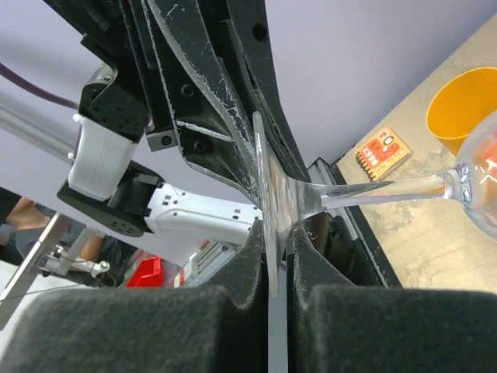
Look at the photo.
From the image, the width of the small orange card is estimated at 84 millimeters.
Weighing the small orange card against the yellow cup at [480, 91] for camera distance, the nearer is the yellow cup.
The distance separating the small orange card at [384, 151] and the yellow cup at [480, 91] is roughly 270 millimeters.
